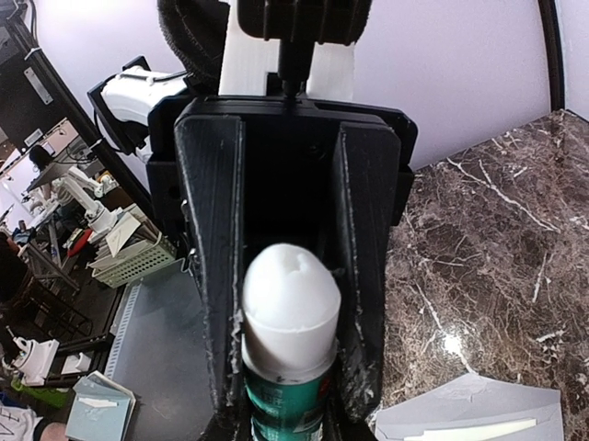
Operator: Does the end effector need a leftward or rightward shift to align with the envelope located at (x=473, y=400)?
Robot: I'm going with right.
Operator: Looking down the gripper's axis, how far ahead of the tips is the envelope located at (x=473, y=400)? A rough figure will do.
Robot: It's 0.10 m.
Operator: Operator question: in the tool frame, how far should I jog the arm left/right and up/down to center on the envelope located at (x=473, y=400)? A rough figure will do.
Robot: Shift 0.21 m to the right and 0.21 m down.
